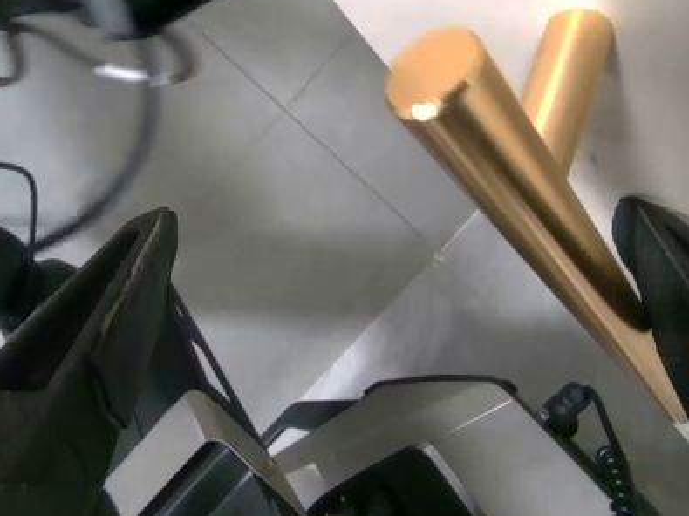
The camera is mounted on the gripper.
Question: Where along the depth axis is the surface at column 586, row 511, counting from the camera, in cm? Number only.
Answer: 59.0

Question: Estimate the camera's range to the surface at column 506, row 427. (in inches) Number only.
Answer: 24.7

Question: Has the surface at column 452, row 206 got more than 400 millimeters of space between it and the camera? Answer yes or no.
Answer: yes

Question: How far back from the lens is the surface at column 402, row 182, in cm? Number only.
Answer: 80.0

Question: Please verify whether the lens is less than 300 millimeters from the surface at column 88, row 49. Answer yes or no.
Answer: no

